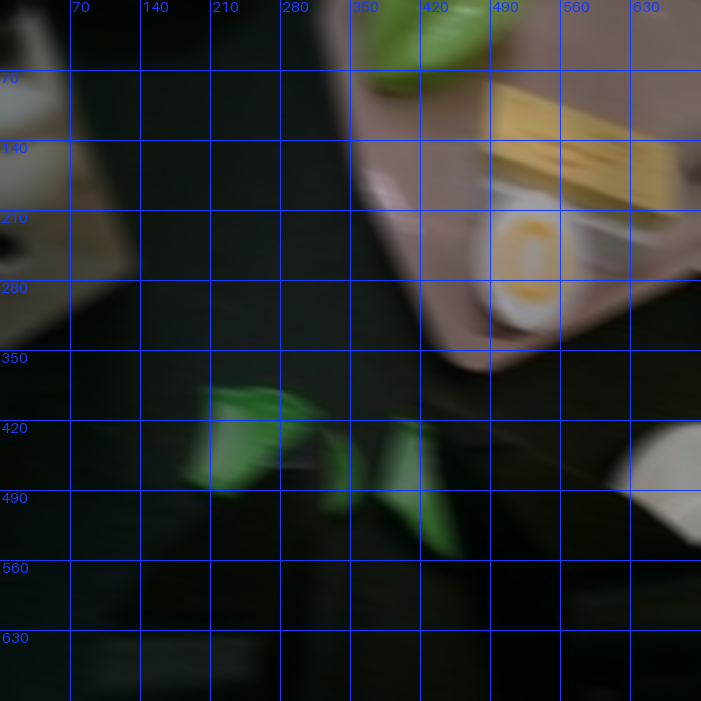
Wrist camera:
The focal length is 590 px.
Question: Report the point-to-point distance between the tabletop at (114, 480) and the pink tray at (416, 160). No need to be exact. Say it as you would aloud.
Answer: fifteen centimetres

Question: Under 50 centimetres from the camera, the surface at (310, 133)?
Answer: yes

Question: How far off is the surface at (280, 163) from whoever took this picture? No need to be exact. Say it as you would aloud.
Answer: twenty-four centimetres

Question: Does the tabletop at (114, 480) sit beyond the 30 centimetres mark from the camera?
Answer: no

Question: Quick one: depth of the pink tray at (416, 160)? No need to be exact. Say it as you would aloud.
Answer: twenty-five centimetres

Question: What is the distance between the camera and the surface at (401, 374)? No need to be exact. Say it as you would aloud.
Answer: twenty-two centimetres

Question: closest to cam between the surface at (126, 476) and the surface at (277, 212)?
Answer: the surface at (126, 476)

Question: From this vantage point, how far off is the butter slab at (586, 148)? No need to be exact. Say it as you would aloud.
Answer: twenty-two centimetres

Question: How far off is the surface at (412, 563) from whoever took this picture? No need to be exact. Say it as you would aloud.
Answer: twenty-one centimetres

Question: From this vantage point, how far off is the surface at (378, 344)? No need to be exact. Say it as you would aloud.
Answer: twenty-three centimetres

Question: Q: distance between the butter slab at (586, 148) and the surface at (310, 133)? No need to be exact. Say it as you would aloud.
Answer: eleven centimetres

